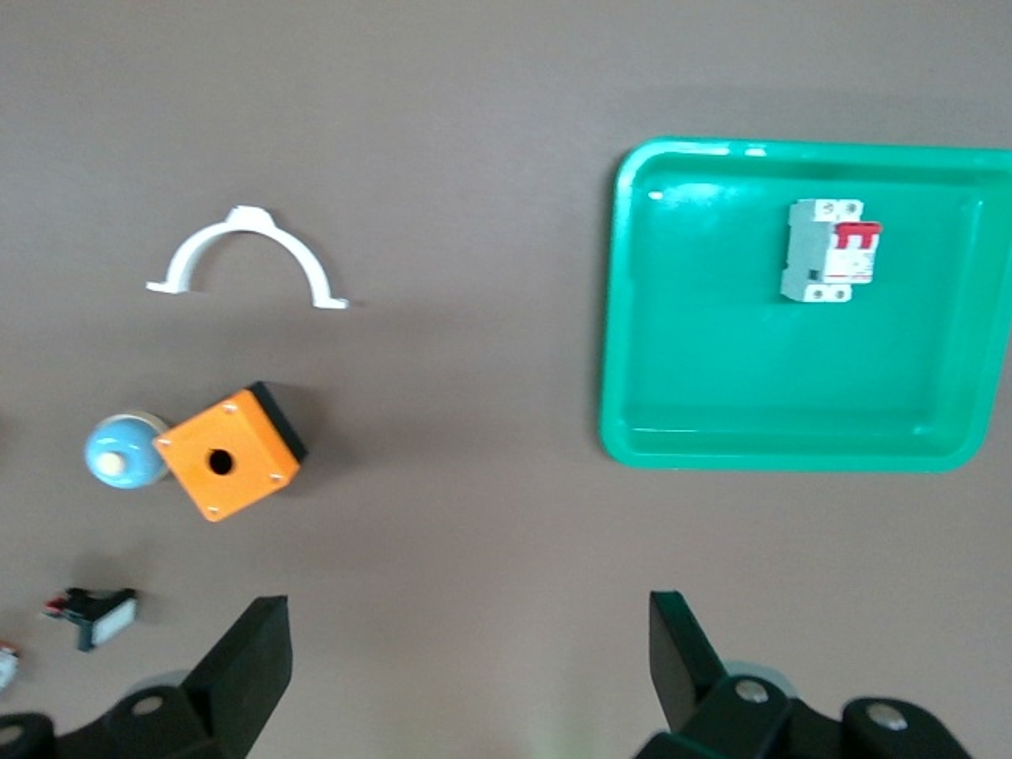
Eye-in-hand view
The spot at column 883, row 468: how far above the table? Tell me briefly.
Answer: Its height is 2 centimetres.
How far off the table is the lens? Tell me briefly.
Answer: The camera is at 51 centimetres.
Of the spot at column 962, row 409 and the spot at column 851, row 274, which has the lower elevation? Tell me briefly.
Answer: The spot at column 962, row 409 is lower.
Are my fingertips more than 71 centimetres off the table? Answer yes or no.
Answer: No.
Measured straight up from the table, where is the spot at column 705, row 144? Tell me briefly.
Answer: Its height is 3 centimetres.
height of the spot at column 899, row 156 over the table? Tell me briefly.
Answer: It's 3 centimetres up.
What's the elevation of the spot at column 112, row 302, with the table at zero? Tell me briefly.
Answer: It's 0 centimetres up.
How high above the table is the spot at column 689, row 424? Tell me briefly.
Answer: It's 0 centimetres up.
